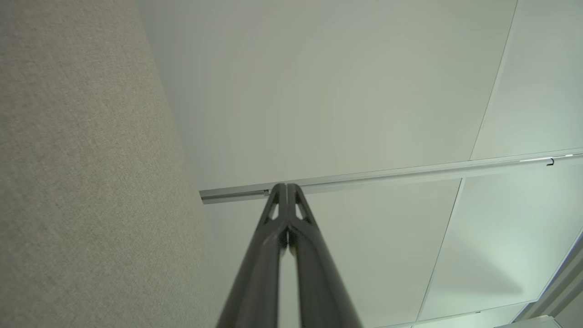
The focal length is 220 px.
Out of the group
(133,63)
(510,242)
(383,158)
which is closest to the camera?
(133,63)

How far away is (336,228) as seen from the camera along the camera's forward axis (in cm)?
94.5

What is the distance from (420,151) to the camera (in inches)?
31.21

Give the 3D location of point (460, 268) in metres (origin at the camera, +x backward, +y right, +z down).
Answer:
(-1.196, 0.924, 0.524)

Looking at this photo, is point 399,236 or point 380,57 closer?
point 380,57

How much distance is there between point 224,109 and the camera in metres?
0.657

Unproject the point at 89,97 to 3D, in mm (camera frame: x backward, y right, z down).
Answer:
(-196, -185, -70)

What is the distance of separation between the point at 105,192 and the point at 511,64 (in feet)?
3.350

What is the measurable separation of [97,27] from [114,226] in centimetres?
20.4

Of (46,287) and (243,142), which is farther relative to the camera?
(243,142)

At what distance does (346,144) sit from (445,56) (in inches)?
14.99

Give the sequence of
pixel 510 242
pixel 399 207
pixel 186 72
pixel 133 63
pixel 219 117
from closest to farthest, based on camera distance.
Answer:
pixel 133 63 → pixel 186 72 → pixel 219 117 → pixel 399 207 → pixel 510 242

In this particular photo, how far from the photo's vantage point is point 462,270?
1.199 m

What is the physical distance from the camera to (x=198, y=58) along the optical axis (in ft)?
1.925

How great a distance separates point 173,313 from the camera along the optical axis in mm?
280

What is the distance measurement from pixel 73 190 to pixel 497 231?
153.1cm

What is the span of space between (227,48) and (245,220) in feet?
1.935

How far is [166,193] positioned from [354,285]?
3.668 feet

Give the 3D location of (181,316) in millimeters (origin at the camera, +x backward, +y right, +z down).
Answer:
(-299, -152, 197)

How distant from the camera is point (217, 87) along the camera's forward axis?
625 millimetres

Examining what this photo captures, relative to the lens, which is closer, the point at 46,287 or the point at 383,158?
the point at 46,287

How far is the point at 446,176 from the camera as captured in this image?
0.861 metres

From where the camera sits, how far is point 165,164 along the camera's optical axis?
0.322 metres
